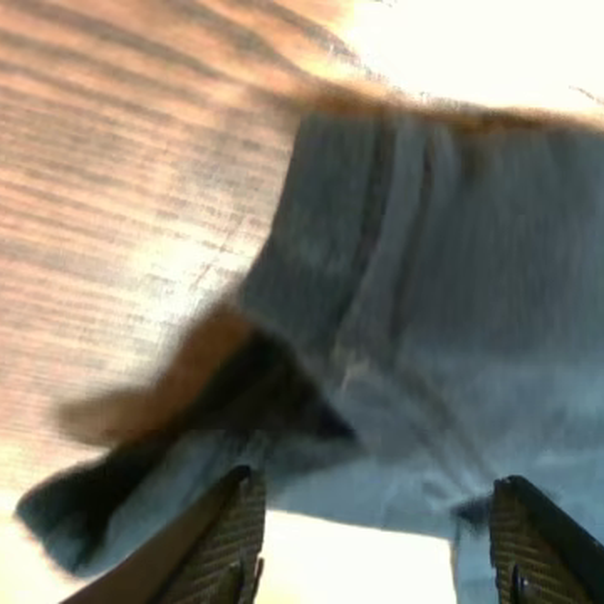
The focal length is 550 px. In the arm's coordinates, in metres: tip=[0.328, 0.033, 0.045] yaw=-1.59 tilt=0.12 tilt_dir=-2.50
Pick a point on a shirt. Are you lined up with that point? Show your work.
Shirt: pixel (599, 301)
Going straight down, the gripper lands at: (364, 332)
Error right in the picture ≈ 0.059 m
Error up in the picture ≈ 0.008 m
Picture right, in the arm's axes = (cos(yaw), sin(yaw)) = (cos(-1.59), sin(-1.59)) = (-0.019, -1.000)
Picture up, in the arm's axes = (-sin(yaw), cos(yaw)) = (1.000, -0.019)
Move = error right · picture right + error up · picture up = 0.059 · (-0.019, -1.000) + 0.008 · (1.000, -0.019) = (0.007, -0.059) m
New position = tip + move = (0.328, 0.033) + (0.007, -0.059) = (0.335, -0.026) m
Length of the move = √(0.007² + (-0.059)²) = 0.059 m
Lined up (within 0.02 m)? 0.059 ≥ 0.02, so no
